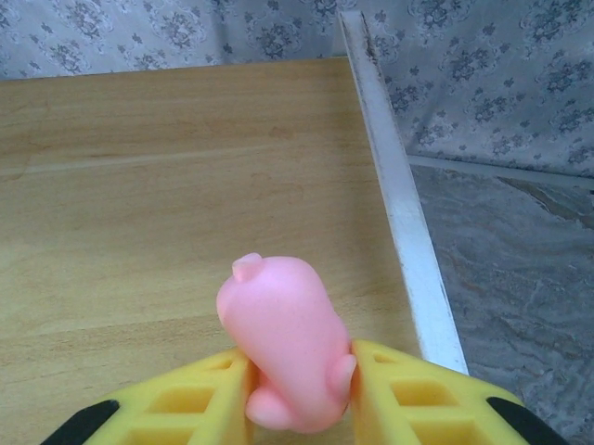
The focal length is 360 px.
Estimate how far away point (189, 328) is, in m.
0.13
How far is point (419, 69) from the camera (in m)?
0.45
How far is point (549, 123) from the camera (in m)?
0.49
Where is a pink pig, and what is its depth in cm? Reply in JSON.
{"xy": [275, 310], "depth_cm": 7.6}
